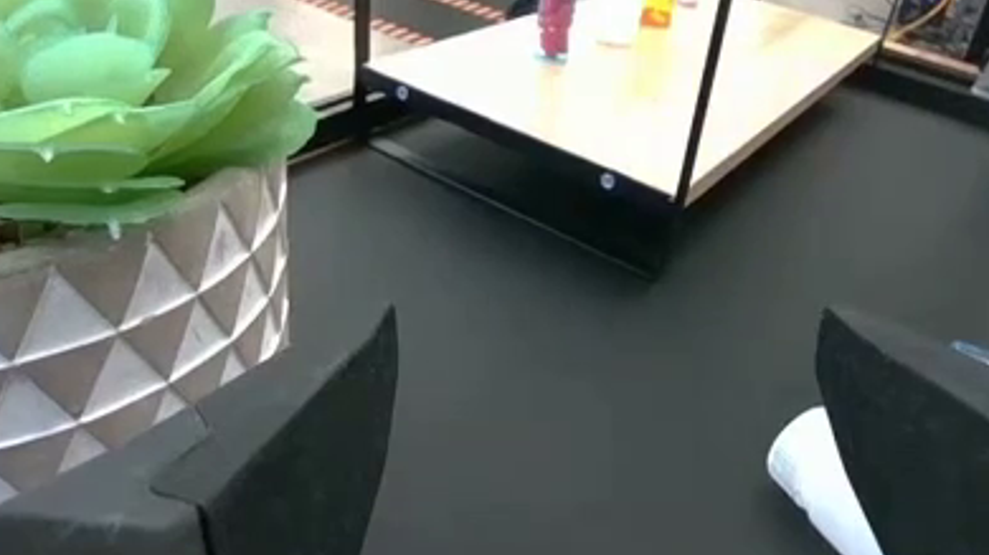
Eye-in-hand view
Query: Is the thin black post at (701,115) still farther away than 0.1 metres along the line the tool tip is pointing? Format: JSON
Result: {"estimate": true}
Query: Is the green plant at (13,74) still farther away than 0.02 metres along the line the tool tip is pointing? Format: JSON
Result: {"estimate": true}
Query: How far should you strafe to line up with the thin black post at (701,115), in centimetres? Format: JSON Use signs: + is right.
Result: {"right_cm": 6.1}
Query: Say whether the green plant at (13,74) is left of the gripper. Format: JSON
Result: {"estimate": true}
